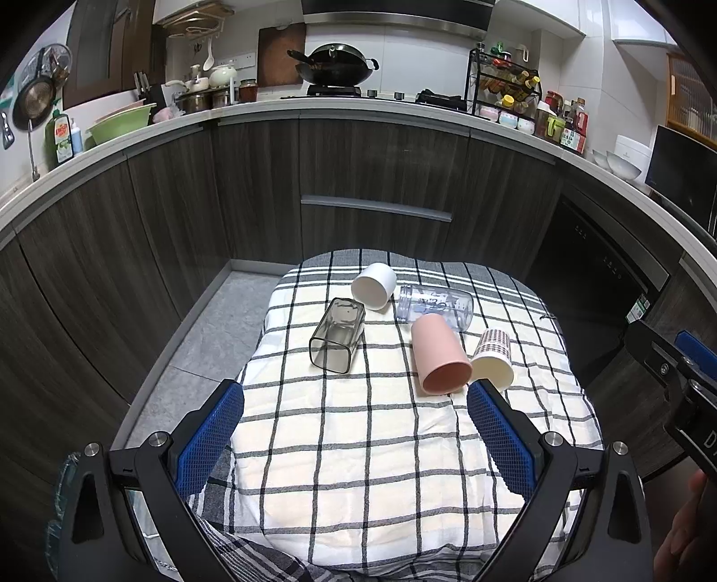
camera depth of pixel (341, 527) (cm):
22.2
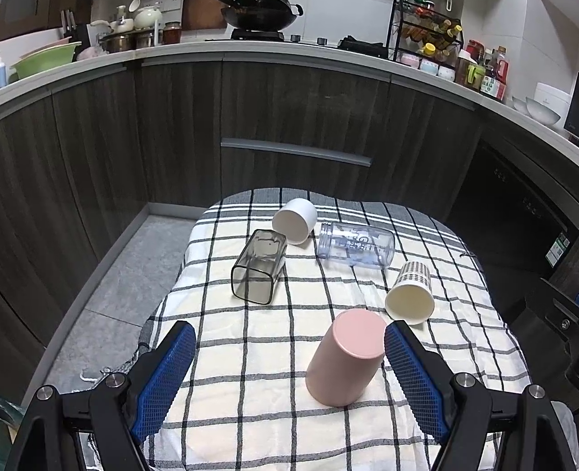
camera depth of pixel (465, 397) (cm):
5.8
